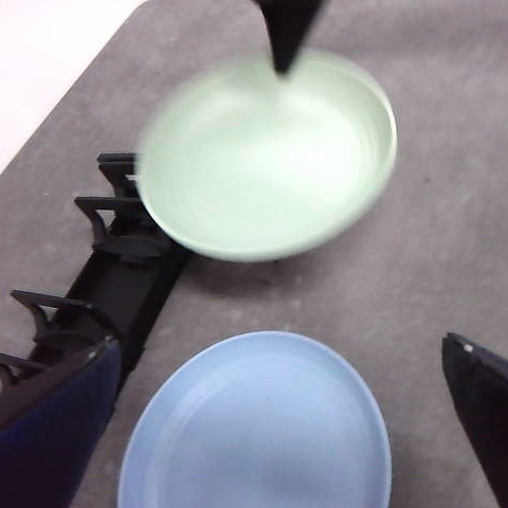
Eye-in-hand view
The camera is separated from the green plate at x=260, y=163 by 39.4 centimeters.
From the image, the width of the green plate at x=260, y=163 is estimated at 20.0 centimeters.
